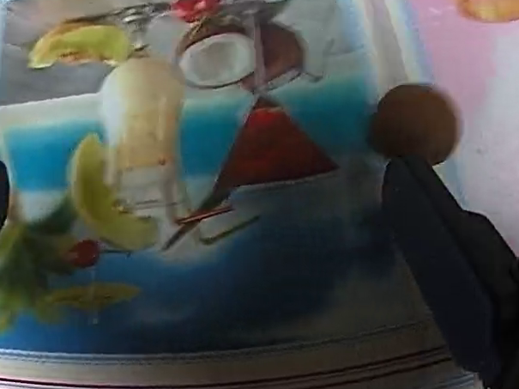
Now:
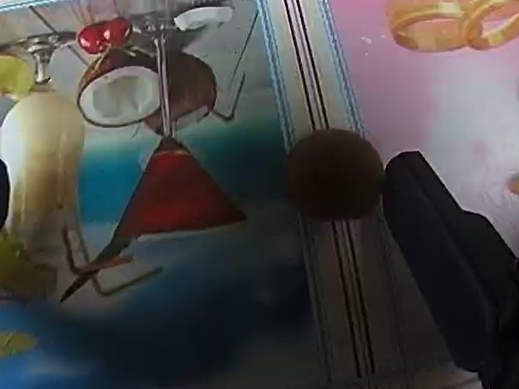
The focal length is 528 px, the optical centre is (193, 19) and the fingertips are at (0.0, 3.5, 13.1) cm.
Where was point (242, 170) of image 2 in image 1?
[332, 124]
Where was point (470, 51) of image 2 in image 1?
out of view
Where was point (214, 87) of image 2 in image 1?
[303, 51]
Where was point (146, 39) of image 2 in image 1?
[237, 9]
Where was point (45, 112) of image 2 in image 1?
[143, 76]
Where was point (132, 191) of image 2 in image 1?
[231, 146]
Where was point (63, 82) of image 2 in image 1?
[161, 48]
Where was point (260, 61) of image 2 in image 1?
[344, 28]
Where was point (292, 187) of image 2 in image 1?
[379, 139]
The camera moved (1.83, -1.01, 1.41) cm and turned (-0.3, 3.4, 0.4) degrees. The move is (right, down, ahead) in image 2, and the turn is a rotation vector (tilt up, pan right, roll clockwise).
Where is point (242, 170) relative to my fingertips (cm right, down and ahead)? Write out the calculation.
In image 1: (332, 124)
Lens distortion: small
Without the rotation = (332, 124) rotated by (0.3, -3.4, -0.4) degrees = (300, 119)
Disparity in x = 300 - 242 = 58 px
Pixels from centre = 300 - 193 = 107 px
Depth = (focal length · move right - pixels from centre · move ahead) / disparity = (528 · 1.83 - 107 · 1.41) / 58 = (966.24 - 150.87) / 58 = 815.37 / 58 = 14.1 cm
Right of the camera ≈ 1.4 cm
Down from the camera ≈ 4.2 cm
Offset = (right, down, depth) - fingertips = (1.4, 4.2, 14.1) - (0.0, 3.5, 13.1) = (1.4, 0.7, 1.0) cm
Between the fingers? maybe
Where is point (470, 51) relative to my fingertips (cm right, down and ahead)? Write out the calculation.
In image 1: out of view, so can't triangulate
Estimated depth ≈ 14.3 cm
Right of the camera ≈ 8.3 cm
Down from the camera ≈ 1.0 cm
Offset = (right, down, depth) - fingertips = (8.3, 1.0, 14.3) - (0.0, 3.5, 13.1) = (8.3, -2.5, 1.2) cm
Between the fingers? no
